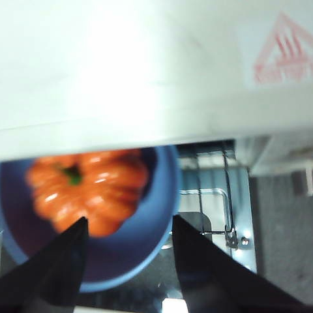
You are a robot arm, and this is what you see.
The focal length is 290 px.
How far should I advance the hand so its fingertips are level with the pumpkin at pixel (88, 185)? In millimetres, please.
58 mm.
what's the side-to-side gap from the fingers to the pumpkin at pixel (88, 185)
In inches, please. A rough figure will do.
Left 1 in.
